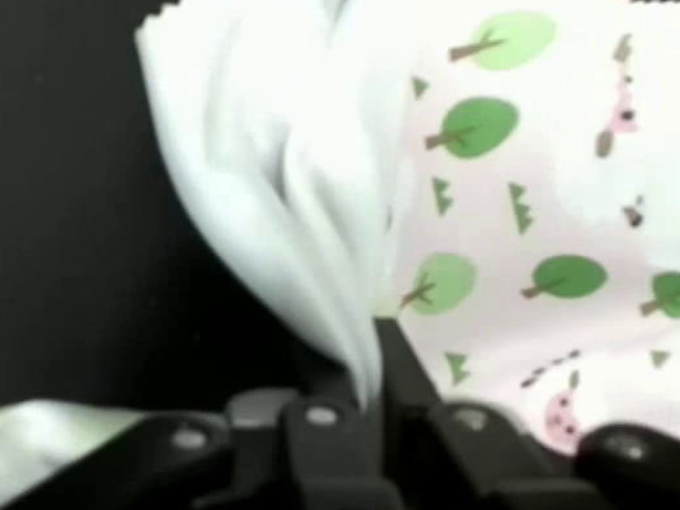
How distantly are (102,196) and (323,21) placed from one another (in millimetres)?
60

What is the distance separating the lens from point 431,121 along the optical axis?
0.665 ft

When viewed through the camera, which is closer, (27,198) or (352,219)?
(352,219)

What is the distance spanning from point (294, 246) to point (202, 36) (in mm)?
44

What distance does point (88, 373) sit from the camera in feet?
0.696

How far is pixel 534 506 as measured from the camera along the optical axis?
105mm

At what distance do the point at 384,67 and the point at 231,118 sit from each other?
0.032 m

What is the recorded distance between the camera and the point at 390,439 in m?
0.145

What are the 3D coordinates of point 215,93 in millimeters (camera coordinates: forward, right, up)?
(166, -22, 28)

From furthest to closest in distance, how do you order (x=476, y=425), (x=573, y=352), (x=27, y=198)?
(x=573, y=352) → (x=27, y=198) → (x=476, y=425)

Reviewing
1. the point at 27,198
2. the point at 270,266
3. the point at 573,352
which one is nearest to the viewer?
the point at 270,266

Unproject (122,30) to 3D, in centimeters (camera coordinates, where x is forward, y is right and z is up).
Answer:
(19.1, -4.4, 4.6)

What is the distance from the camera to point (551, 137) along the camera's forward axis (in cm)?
21.0

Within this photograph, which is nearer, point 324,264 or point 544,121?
point 324,264

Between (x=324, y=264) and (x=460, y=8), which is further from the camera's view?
(x=460, y=8)

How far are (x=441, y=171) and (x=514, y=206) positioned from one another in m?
0.018

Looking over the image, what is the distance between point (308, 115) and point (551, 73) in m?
0.063

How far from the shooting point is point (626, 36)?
21.1 cm

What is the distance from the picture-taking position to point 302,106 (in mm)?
169

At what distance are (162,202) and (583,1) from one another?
3.77 inches

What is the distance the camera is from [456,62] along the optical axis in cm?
20.1

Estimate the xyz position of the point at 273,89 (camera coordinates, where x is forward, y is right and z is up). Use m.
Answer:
(0.169, -0.012, 0.029)

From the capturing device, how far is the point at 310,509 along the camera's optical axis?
100 millimetres
